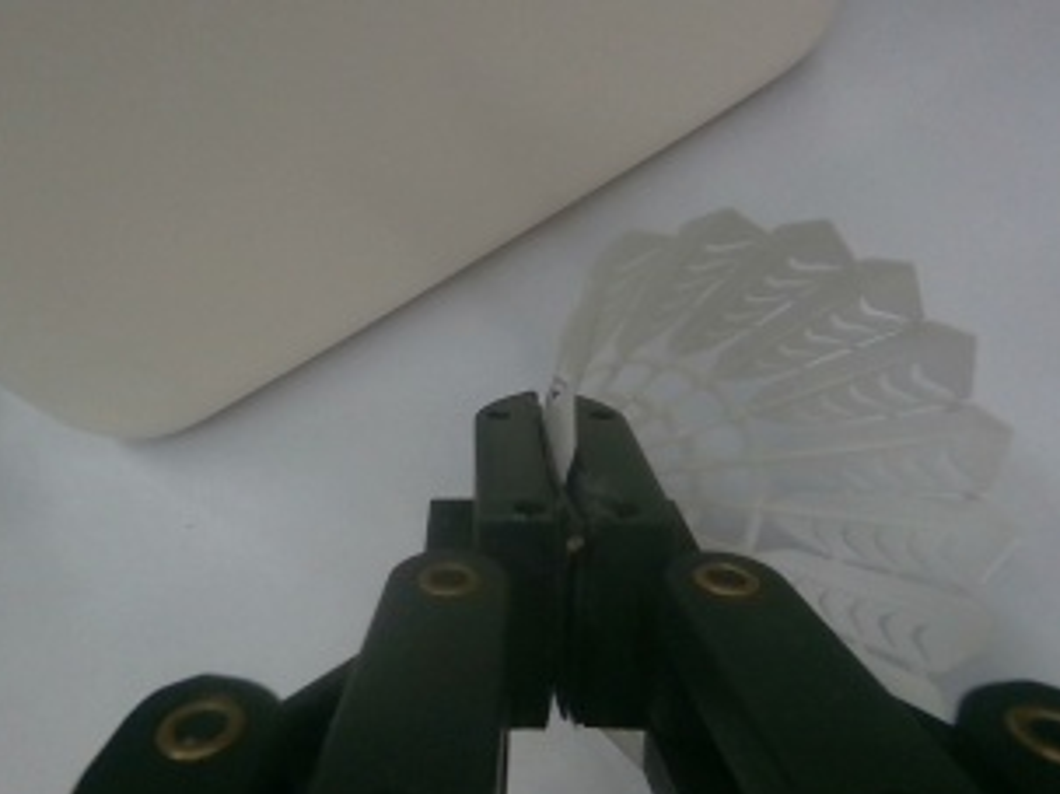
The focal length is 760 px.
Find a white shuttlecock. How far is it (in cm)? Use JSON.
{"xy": [785, 379], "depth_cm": 16.2}
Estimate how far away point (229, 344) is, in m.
0.172
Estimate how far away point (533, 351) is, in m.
0.194
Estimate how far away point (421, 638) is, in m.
0.065
